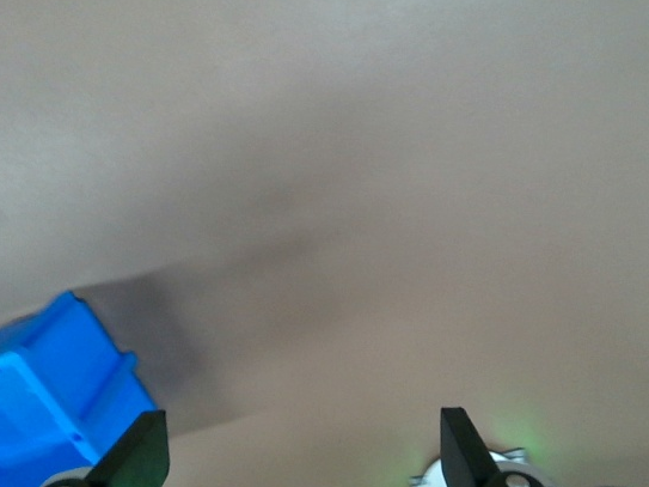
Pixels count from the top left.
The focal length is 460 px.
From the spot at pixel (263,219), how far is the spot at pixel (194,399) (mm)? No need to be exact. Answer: ~314 mm
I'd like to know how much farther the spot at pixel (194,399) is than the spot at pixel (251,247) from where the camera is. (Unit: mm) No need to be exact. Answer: Depth difference is 105 mm.
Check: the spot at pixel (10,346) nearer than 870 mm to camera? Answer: yes
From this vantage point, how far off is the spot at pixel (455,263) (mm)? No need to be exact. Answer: Around 590 mm.
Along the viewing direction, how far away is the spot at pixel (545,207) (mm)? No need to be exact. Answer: Its depth is about 555 mm.
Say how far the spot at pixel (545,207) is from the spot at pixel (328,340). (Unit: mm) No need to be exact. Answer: The distance is about 331 mm.
